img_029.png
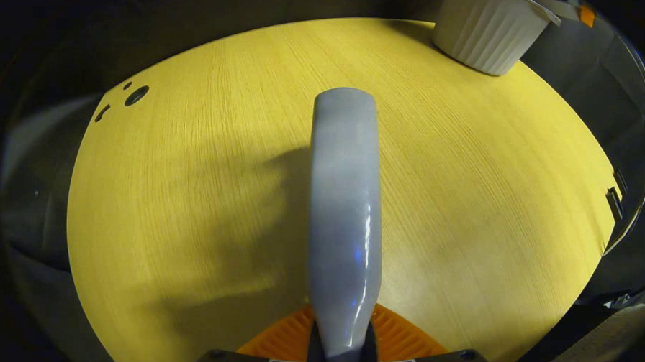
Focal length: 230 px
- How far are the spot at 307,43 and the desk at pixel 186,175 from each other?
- 248 mm
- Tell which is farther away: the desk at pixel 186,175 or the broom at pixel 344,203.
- the desk
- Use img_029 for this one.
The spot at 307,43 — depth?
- 270 mm
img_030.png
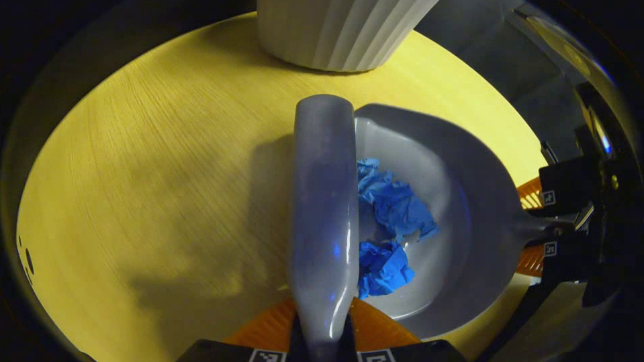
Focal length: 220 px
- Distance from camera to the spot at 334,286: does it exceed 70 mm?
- yep
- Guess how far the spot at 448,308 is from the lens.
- 134 mm
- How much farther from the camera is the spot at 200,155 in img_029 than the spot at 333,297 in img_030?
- 102 mm
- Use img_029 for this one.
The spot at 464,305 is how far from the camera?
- 138 mm
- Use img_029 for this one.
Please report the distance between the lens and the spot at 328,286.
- 89 mm
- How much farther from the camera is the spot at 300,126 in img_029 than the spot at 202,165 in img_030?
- 49 mm
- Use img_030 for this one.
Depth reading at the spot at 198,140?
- 156 mm
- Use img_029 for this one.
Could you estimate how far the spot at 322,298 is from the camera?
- 88 mm
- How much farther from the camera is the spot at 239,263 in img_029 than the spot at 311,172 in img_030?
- 47 mm
